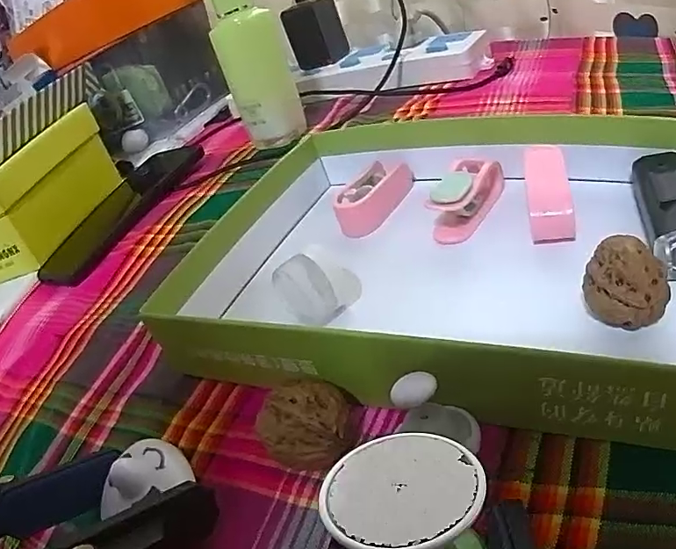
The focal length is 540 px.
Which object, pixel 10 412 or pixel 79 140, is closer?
pixel 10 412

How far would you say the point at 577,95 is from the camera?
331mm

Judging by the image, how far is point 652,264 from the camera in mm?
145

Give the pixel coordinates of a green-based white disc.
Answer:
[405,508]

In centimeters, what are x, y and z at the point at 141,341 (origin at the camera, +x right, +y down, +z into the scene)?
(-10.0, 3.0, 26.2)

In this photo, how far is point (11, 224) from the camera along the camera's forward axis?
0.405 metres

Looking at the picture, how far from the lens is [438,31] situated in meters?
0.512

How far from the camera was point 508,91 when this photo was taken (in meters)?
0.365

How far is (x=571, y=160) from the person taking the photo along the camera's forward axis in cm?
23.0

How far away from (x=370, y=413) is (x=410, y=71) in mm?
340

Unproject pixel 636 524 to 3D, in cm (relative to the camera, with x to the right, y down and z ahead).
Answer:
(7.4, 6.1, 10.9)

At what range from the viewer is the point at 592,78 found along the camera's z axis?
35.4 cm

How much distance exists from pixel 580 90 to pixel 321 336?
11.42 inches

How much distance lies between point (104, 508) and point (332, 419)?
8.7 cm

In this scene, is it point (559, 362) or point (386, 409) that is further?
point (386, 409)

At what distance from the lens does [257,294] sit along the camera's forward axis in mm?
247

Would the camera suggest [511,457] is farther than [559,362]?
Yes

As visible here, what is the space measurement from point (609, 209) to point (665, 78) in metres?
0.204
